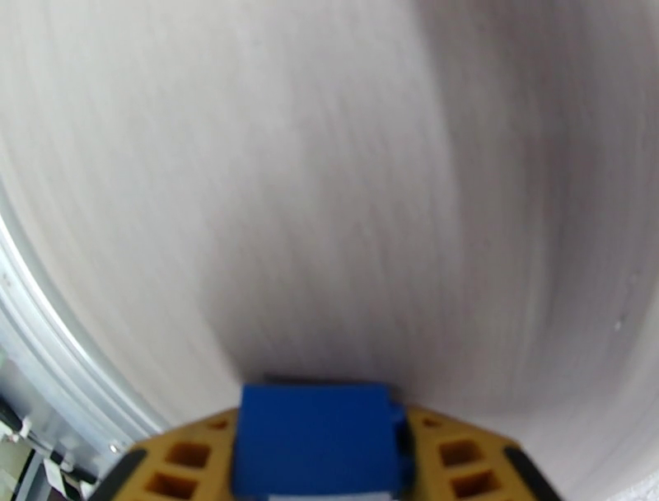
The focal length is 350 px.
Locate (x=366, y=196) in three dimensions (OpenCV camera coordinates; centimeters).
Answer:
(0.7, -1.0, 6.0)

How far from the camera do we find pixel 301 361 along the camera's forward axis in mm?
88

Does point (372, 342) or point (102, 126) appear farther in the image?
point (372, 342)

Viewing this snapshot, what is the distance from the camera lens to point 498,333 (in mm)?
74

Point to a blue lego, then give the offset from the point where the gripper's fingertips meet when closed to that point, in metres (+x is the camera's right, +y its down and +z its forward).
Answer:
[318,433], offset (-0.004, -0.007, -0.018)

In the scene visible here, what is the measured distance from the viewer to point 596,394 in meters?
0.09

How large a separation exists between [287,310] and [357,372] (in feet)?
0.09

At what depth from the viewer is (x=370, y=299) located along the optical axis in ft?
0.24

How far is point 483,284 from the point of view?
0.219ft

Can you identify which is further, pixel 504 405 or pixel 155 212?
pixel 504 405

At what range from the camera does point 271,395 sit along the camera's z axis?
8.0 cm

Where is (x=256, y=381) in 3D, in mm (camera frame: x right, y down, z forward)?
(-21, 39, 97)

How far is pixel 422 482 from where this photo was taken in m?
0.06

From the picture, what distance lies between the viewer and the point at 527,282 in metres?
0.07

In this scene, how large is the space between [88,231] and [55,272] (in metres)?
0.03

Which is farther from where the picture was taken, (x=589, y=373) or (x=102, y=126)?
(x=589, y=373)

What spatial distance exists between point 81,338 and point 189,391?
0.05m

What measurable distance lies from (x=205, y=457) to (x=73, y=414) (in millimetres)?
213
